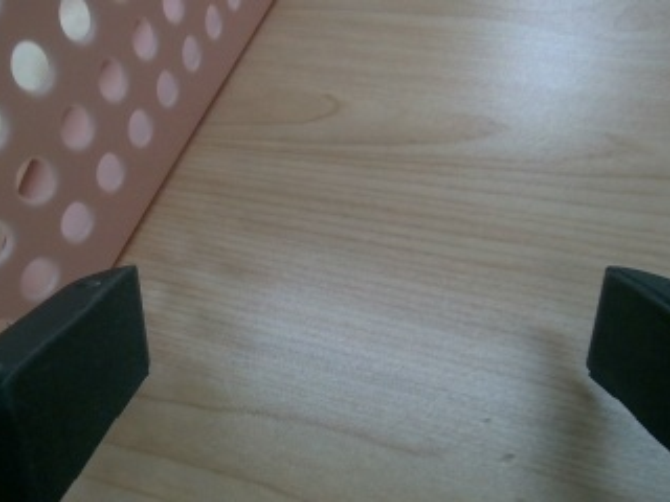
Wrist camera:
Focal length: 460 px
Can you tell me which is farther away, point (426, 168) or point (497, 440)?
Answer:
Point (426, 168).
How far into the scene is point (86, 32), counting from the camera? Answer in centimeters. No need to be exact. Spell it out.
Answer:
Nine centimetres.
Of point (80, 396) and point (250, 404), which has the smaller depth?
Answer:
Point (80, 396).
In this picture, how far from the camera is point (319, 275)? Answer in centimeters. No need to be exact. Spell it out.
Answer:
Twelve centimetres.
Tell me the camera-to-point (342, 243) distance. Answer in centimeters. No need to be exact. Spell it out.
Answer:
Twelve centimetres.
